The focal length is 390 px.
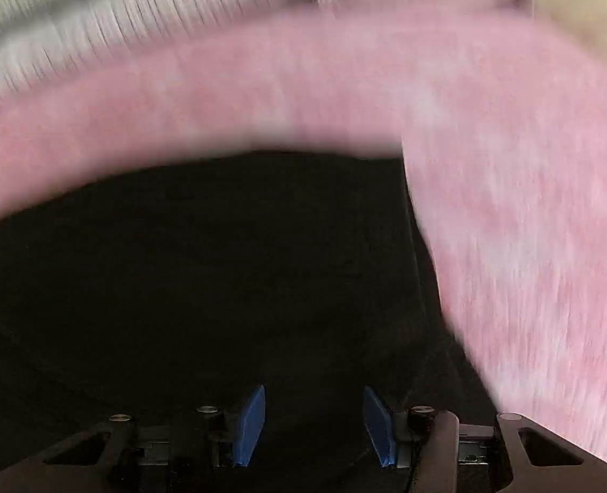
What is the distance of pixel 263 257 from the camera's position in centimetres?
22.6

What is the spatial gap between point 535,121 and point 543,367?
278mm

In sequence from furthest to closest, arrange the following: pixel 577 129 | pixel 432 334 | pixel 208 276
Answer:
pixel 577 129 > pixel 208 276 > pixel 432 334

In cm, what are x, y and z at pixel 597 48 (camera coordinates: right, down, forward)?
(51.2, -37.3, 50.0)

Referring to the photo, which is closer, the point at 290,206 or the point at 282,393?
the point at 282,393

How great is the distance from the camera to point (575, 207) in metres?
0.26

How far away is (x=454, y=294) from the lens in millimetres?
215

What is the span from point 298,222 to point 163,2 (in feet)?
1.61

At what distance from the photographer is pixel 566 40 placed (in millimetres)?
535

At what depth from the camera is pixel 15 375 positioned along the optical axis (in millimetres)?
181

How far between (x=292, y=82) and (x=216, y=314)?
0.979ft

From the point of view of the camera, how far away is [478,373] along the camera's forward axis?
17.9cm

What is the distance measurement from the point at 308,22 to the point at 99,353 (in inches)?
21.63

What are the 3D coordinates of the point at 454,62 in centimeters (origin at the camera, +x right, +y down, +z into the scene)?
(18.5, -23.5, 43.9)

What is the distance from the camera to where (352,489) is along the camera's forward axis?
132 millimetres

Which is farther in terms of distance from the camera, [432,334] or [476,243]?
[476,243]

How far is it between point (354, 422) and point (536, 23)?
2.596 feet

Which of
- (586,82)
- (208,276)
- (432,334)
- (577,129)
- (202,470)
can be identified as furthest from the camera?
(586,82)

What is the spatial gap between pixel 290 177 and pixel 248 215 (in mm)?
44

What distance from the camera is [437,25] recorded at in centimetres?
53.5

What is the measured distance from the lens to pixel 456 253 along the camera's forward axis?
0.24 m

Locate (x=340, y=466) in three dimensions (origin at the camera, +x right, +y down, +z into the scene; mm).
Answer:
(14, 85, 138)

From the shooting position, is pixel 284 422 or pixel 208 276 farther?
pixel 208 276
